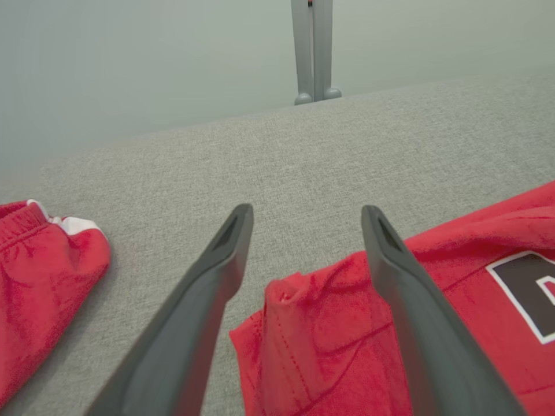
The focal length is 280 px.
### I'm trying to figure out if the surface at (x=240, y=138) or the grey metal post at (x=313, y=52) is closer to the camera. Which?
surface at (x=240, y=138)

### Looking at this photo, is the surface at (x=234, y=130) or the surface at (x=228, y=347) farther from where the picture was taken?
surface at (x=234, y=130)

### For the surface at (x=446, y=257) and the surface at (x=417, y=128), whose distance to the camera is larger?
surface at (x=417, y=128)

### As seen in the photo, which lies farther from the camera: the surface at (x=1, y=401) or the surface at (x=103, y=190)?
surface at (x=103, y=190)

